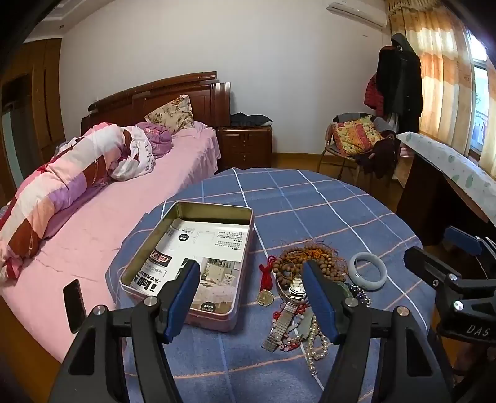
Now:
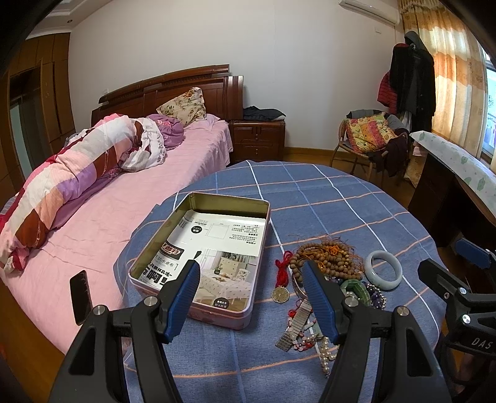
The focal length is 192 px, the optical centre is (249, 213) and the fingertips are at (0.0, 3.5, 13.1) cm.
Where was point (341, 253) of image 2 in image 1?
[324, 257]
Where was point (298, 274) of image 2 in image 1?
[281, 278]
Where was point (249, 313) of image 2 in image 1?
[233, 315]
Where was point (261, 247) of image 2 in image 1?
[245, 253]
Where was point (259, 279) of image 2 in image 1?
[244, 283]
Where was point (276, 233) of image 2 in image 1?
[260, 239]
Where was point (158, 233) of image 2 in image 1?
[147, 241]
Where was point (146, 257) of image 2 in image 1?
[136, 264]
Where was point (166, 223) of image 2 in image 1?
[154, 231]
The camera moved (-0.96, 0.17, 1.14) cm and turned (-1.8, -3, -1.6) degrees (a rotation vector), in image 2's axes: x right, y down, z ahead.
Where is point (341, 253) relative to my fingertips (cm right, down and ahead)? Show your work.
In image 1: (324, 257)
Lens distortion: too large to triangulate
Depth by eye ≈ 25.6 cm
Right of the camera ≈ 13.6 cm
Down from the camera ≈ 5.9 cm
From the fingertips = (right, down, depth) - fingertips = (13.6, 5.9, 25.6) - (0.0, 3.5, 13.1) = (13.6, 2.4, 12.5) cm
Between the fingers? no
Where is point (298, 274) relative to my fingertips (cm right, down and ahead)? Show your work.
In image 1: (281, 278)
Lens distortion: small
Without the rotation = (281, 278) rotated by (1.8, 3, 1.6) degrees = (289, 273)
Shift in x = 289 - 298 = -9 px, too small to triangulate
Depth by eye ≈ 23.9 cm
Right of the camera ≈ 6.5 cm
Down from the camera ≈ 8.0 cm
From the fingertips = (right, down, depth) - fingertips = (6.5, 8.0, 23.9) - (0.0, 3.5, 13.1) = (6.5, 4.5, 10.8) cm
Between the fingers? no
